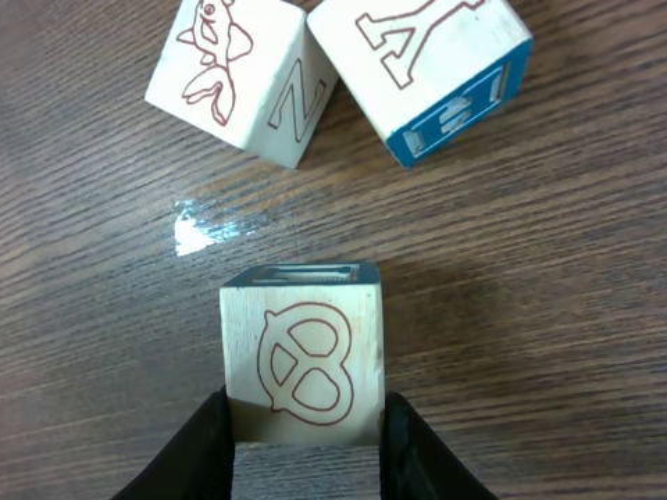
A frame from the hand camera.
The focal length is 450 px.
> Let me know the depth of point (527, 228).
The depth is 0.103 m.
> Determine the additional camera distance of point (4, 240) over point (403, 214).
Something like 0.044 m.
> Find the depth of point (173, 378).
About 0.133 m from the camera.
